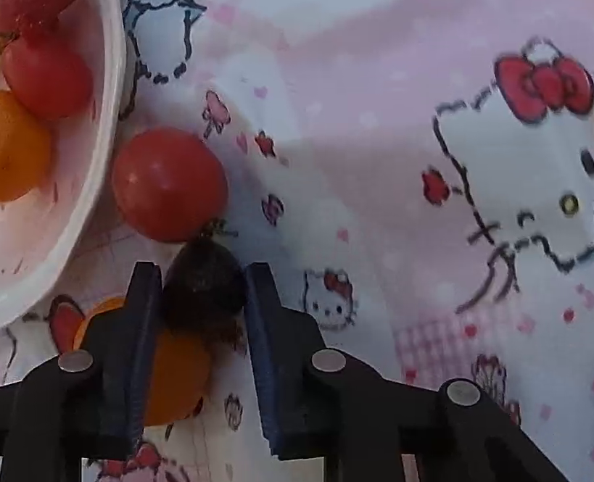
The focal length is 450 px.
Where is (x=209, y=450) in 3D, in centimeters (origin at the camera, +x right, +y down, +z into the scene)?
(-2.5, 6.9, 13.3)

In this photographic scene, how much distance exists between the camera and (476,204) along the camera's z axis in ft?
0.314

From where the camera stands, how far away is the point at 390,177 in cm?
10.3

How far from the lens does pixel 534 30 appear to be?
87 millimetres

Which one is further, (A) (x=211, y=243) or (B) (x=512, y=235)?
(A) (x=211, y=243)

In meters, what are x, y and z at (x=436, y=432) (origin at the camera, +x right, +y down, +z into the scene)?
(0.027, 0.036, 0.076)

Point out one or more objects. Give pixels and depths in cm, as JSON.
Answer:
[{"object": "red tomato", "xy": [168, 185], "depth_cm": 10.8}, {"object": "small orange", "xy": [174, 379], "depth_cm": 11.7}, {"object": "dark grape", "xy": [204, 288], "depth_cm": 11.3}]

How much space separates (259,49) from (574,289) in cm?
10.3

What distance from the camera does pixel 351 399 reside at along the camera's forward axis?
0.076m

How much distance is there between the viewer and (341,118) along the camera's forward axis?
0.352ft

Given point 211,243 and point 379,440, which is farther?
point 211,243

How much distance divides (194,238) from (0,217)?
0.117 metres

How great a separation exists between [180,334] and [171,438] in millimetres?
46

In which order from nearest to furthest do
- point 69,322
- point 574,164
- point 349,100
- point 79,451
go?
1. point 79,451
2. point 574,164
3. point 349,100
4. point 69,322

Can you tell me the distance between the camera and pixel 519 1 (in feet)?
0.292

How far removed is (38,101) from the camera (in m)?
0.131

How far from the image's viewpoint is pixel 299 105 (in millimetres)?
112

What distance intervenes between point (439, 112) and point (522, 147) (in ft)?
0.070
